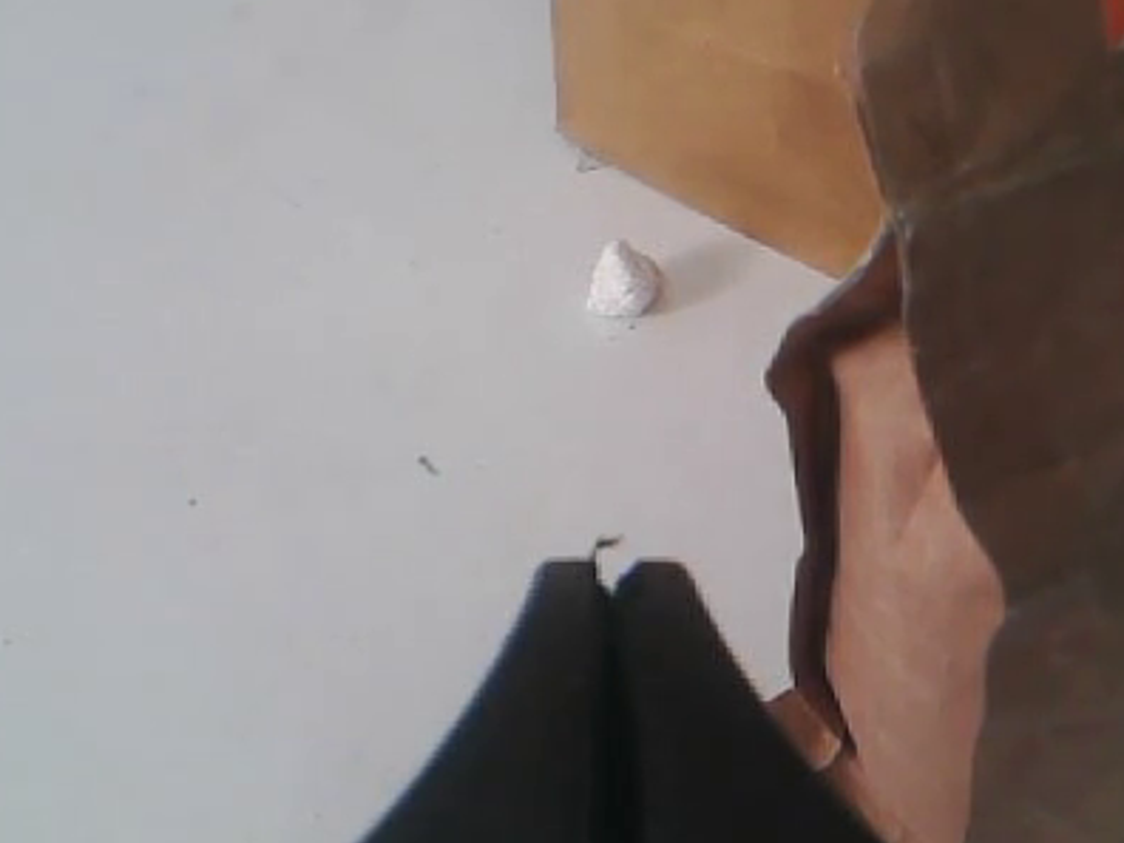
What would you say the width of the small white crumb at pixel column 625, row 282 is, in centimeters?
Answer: 1.8
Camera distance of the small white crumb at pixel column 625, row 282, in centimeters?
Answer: 35.0
